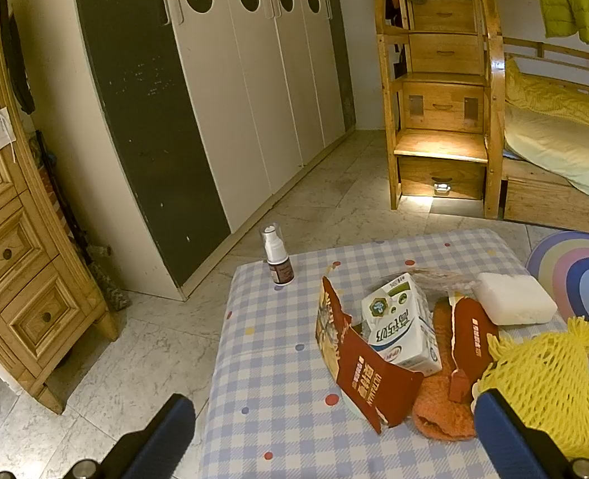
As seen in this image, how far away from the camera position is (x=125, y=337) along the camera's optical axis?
116.9 centimetres

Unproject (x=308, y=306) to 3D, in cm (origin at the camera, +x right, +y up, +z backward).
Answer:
(1.9, -9.3, -47.0)

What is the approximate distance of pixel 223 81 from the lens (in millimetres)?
1338

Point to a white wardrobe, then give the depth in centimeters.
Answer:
[250,81], 150.0 centimeters

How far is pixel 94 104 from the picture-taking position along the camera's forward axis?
2.876 ft

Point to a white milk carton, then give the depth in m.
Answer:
[399, 325], 0.316 m

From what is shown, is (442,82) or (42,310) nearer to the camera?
(42,310)

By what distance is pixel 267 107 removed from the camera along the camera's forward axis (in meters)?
1.656

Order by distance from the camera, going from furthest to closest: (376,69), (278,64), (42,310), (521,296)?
(376,69) → (278,64) → (42,310) → (521,296)

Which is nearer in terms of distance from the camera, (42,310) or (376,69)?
(42,310)

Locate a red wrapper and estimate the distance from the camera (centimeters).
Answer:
(471, 338), 31.9 centimeters

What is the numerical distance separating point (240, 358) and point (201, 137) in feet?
3.485

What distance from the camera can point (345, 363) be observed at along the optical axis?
325 mm

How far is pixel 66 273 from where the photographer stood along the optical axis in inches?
37.79

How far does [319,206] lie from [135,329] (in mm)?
1022

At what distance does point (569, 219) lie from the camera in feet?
3.679

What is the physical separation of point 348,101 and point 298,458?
271.1 cm

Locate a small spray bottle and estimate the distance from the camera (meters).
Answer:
(277, 258), 0.505 meters

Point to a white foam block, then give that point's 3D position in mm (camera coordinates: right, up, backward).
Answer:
(514, 297), at (258, -59, -342)

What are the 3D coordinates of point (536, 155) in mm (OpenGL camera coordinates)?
(908, 374, -1069)

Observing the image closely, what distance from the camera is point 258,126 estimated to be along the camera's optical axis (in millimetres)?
1599

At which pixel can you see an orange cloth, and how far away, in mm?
(439,408), 258 mm

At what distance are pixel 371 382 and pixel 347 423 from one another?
0.057 metres
